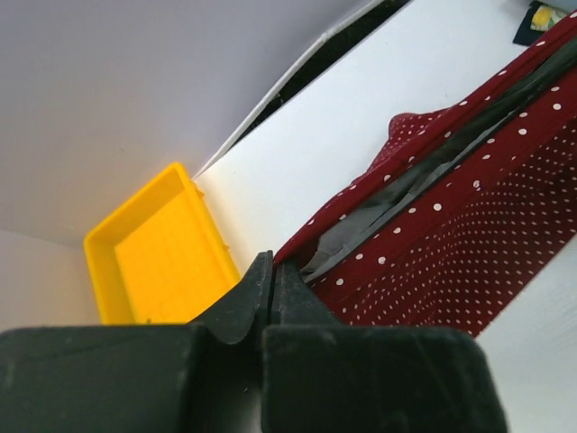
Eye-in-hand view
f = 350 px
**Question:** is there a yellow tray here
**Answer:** Yes.

